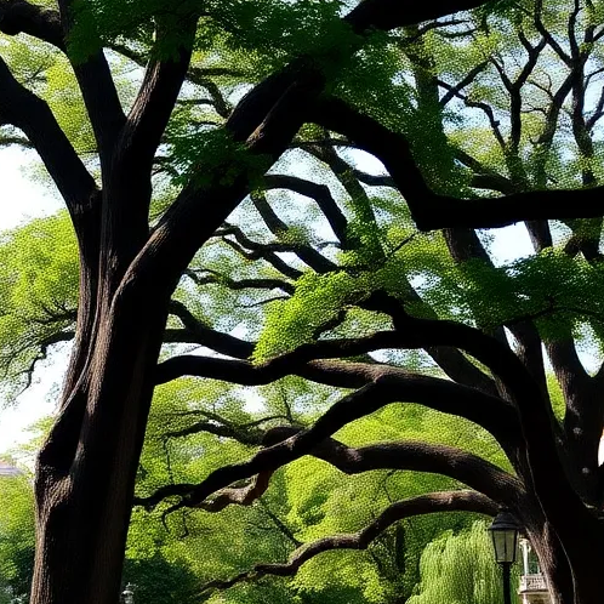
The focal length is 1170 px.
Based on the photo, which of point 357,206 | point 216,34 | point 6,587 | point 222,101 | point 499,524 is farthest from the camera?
point 6,587

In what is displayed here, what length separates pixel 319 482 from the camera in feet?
126

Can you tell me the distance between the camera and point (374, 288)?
17.6m

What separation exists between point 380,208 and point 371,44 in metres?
10.1

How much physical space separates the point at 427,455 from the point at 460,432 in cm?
1632

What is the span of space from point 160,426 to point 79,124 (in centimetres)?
663

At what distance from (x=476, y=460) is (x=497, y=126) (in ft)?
23.1

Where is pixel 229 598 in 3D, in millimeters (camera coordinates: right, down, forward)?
(-4632, 18918, 75190)

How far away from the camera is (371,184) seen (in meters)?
23.9

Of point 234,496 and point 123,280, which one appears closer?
point 123,280

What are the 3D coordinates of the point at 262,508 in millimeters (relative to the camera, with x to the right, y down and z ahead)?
(-1999, 10385, 59120)

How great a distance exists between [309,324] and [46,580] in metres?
5.40

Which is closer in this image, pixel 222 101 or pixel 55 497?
pixel 55 497

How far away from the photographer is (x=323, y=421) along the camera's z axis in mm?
20796

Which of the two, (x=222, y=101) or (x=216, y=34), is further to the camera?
(x=222, y=101)

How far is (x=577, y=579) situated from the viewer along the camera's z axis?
69.9 ft

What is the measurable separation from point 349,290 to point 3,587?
41.7m

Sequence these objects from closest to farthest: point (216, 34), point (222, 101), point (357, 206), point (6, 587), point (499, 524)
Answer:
point (216, 34) → point (499, 524) → point (357, 206) → point (222, 101) → point (6, 587)

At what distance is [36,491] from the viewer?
17.2 m

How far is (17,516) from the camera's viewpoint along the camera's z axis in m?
56.9

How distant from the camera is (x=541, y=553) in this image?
22.5 metres

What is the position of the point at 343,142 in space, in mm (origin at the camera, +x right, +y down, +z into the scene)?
(696, -2670, 19519)

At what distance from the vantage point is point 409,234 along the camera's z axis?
22604 mm
